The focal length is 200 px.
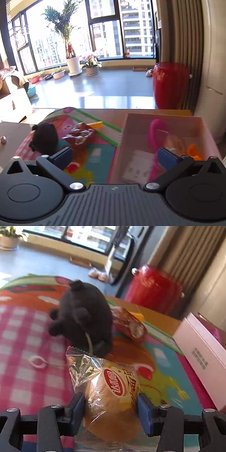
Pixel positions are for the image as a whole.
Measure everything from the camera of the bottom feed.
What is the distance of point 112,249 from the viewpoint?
101.32 inches

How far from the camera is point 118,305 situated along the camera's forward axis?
0.44m

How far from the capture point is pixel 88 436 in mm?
122

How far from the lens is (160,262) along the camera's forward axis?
1.10 metres

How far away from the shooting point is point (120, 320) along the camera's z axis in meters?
0.33

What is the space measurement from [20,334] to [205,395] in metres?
0.28

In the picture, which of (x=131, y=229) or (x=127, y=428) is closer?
(x=127, y=428)

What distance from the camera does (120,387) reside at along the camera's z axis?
13.8cm

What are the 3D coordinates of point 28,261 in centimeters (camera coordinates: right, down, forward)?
(-90.3, -83.6, 193.6)

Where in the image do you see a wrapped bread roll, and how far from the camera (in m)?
[109,400], 0.127 m

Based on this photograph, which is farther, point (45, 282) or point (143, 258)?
point (143, 258)

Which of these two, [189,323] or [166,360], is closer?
[166,360]

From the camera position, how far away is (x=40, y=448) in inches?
2.48

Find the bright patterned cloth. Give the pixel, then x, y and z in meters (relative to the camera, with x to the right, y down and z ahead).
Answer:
[6, 343], at (-0.120, 0.004, 0.208)

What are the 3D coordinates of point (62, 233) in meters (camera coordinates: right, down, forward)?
(-0.689, -1.467, 2.478)

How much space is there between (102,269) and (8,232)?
4.284ft

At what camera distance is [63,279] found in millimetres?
426

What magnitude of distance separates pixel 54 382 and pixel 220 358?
243 mm

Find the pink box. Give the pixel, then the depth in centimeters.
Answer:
[225,370], 26.5 centimeters

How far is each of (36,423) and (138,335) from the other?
0.25 meters
